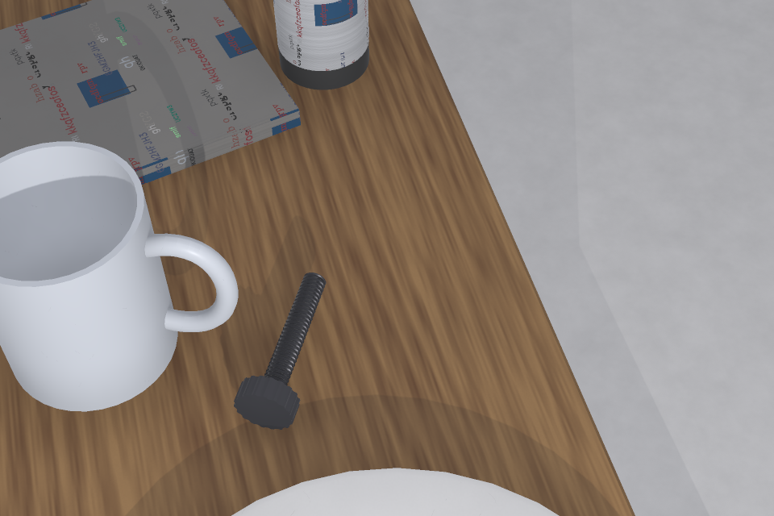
The bolt at pixel 272,389 closer than the point at 199,20? Return a boolean.
True
How far back from the lens is the mug at pixel 101,305 in m?
0.498
Which one is closer up, the point at 659,146 or the point at 294,309?
point at 294,309
depth from camera for the point at 297,180
(in m)
0.643
